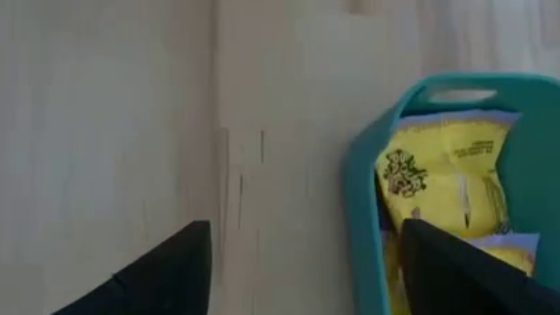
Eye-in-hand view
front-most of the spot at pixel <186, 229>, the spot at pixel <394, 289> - the spot at pixel <186, 229>
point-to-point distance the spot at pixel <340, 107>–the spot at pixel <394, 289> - 3.6 inches
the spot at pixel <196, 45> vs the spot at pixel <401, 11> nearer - the spot at pixel <196, 45>
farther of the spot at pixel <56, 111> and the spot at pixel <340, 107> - the spot at pixel <340, 107>
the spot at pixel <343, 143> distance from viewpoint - 9.0 inches
